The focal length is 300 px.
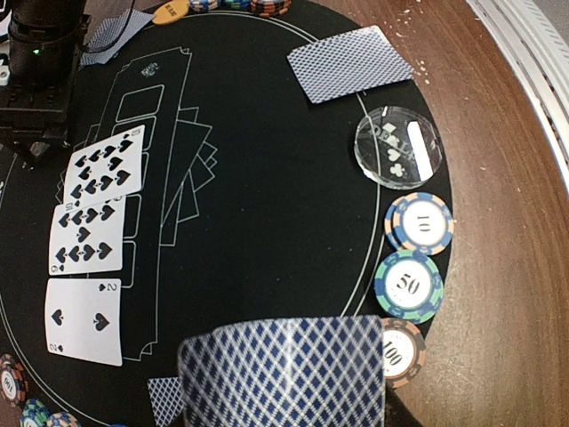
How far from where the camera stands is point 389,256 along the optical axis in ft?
0.535

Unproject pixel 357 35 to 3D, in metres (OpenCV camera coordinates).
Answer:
(0.057, -0.163, 0.221)

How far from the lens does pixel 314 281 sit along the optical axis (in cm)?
17.3

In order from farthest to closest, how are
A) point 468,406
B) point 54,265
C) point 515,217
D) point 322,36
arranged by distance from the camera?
point 322,36 > point 54,265 > point 515,217 > point 468,406

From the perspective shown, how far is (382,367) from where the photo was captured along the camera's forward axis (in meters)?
0.061

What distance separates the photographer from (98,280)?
186mm

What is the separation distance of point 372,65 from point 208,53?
0.146 meters

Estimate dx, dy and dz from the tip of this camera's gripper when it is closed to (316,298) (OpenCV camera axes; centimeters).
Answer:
(1.3, -0.9, 7.7)

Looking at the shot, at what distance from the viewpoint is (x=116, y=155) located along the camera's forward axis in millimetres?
213

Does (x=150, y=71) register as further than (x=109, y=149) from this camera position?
Yes

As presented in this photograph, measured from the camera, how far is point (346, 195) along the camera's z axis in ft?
0.609

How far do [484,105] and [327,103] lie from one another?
134 mm

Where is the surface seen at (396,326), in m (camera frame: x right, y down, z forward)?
(0.056, 0.056, 0.149)

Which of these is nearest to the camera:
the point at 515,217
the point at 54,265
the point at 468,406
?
the point at 468,406

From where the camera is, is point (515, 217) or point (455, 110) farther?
point (455, 110)

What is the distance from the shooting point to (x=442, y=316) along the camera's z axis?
0.161 m

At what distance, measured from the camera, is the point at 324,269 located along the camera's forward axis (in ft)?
0.572

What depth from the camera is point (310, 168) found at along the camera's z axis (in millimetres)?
193

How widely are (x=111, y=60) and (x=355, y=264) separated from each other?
0.323 meters

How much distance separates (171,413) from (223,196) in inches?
5.83

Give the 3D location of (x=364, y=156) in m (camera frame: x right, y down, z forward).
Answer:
(0.046, -0.043, 0.185)

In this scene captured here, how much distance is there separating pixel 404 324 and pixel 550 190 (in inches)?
6.52

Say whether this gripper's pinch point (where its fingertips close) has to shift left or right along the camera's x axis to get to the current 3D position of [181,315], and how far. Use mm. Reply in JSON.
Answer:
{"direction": "left", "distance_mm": 71}

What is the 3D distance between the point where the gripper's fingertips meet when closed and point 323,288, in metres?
0.081

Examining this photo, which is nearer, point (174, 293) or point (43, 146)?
point (174, 293)

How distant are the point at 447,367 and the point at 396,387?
0.041 metres

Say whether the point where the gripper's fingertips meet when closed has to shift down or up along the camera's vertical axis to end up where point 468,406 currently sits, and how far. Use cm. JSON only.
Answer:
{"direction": "down", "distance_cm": 6.3}
